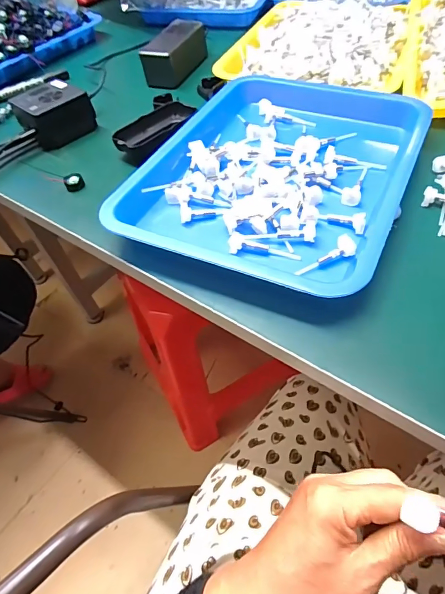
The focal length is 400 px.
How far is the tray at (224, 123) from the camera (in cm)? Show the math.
Edges: (111, 194), (373, 274)
Physical span ≈ 29.7 cm
Apparent span = √((373 − 111)² + (274 − 194)²) = 274 px
Distance from the camera = focal length × physical span ÷ apparent span = 400 × 29.7 ÷ 274 = 43.4 cm
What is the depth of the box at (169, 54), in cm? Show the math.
Edges: (145, 80), (205, 28)
Physical span ≈ 12.0 cm
Apparent span = √((205 − 145)² + (80 − 28)²) = 79 px
Distance from the camera = focal length × physical span ÷ apparent span = 400 × 12.0 ÷ 79 = 60.8 cm
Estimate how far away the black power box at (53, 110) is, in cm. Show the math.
Edges: (23, 129), (89, 96)
Physical span ≈ 9.4 cm
Apparent span = √((89 − 23)² + (129 − 96)²) = 74 px
Distance from the camera = focal length × physical span ÷ apparent span = 400 × 9.4 ÷ 74 = 50.8 cm
